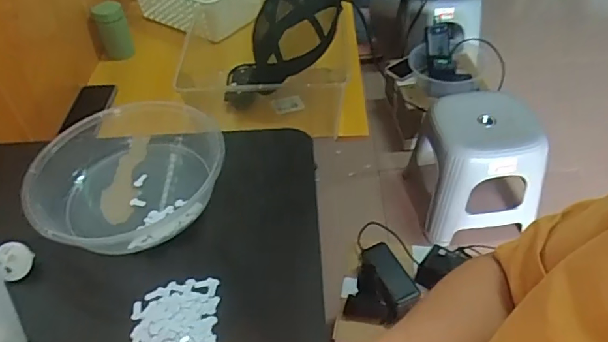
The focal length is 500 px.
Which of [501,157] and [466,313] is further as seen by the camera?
[501,157]

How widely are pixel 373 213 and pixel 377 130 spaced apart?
264mm

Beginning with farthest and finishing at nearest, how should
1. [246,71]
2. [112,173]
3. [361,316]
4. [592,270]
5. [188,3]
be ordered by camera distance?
[188,3] > [246,71] > [361,316] > [112,173] > [592,270]

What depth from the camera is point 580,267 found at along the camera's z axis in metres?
0.266

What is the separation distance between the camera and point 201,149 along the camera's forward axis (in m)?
0.548

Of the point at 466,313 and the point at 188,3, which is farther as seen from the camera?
the point at 188,3

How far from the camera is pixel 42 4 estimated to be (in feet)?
3.575

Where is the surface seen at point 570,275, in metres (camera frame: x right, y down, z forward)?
(0.143, 0.056, 0.268)

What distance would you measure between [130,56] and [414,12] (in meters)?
1.016

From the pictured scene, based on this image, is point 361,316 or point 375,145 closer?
point 361,316

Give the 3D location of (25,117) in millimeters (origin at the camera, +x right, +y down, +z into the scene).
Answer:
(-488, -94, 876)

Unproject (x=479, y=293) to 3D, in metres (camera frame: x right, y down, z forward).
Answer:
(0.129, 0.090, 0.369)

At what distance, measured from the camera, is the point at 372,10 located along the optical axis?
2.094m

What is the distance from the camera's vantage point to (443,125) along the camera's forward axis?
4.025 ft

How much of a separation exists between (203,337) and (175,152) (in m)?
0.224

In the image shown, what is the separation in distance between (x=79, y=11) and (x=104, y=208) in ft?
2.763

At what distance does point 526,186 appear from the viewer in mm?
1246

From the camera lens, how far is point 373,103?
69.61 inches

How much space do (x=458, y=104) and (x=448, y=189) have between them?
23.9 centimetres

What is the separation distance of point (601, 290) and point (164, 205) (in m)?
0.375

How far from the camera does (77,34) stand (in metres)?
1.171

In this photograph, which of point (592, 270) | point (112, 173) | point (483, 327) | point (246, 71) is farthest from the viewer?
point (246, 71)

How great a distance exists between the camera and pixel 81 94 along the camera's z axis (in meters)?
1.116
